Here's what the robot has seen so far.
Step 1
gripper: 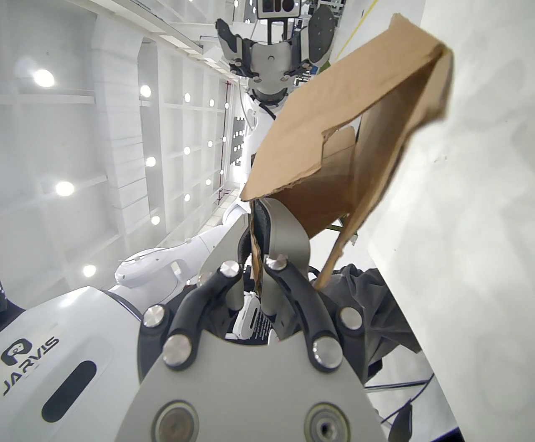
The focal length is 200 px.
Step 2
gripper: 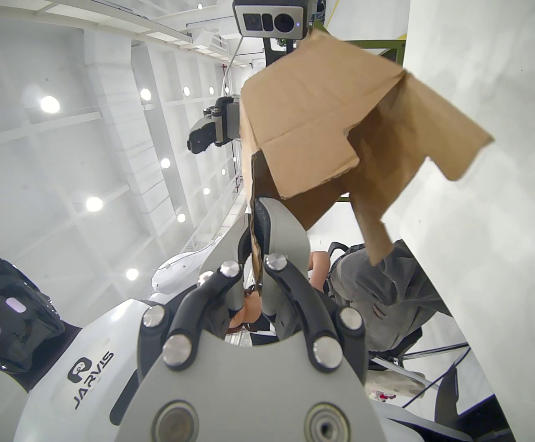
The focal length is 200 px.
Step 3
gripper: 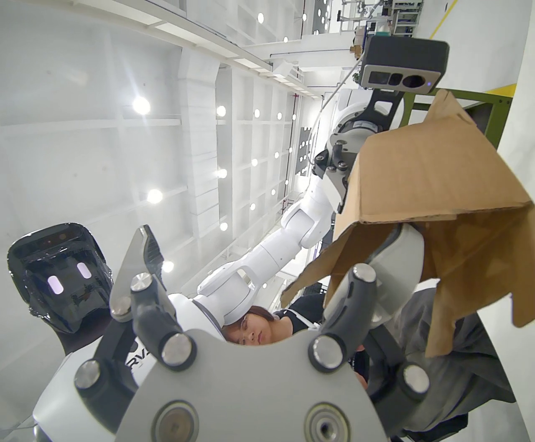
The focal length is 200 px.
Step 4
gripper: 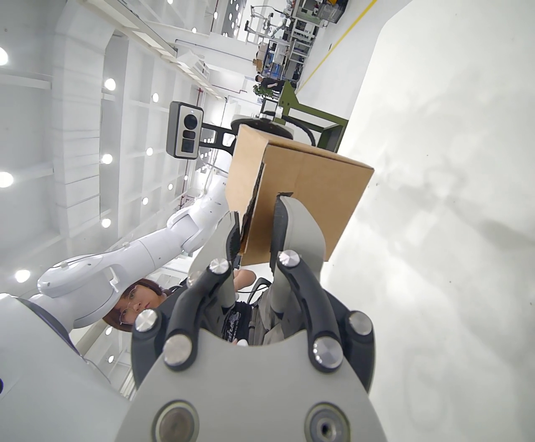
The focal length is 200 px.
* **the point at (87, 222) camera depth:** 3.94m.
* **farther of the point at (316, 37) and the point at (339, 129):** The point at (316, 37).
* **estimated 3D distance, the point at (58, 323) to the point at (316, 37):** 5.79m.
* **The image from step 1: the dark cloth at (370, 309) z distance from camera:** 0.50m.
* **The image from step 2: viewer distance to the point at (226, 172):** 7.13m.
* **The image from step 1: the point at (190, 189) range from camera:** 6.30m.
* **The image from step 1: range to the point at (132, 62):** 3.73m.
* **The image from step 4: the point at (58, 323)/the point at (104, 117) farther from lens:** The point at (104, 117).
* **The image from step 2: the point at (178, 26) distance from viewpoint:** 4.19m.
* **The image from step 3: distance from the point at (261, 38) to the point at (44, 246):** 6.43m.
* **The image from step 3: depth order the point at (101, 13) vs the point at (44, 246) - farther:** The point at (101, 13).
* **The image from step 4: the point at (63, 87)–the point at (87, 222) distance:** 2.45m.
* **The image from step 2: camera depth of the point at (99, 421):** 0.22m.
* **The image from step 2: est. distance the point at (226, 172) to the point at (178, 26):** 4.06m.
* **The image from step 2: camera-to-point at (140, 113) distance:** 4.13m.
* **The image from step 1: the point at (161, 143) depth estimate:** 4.82m.
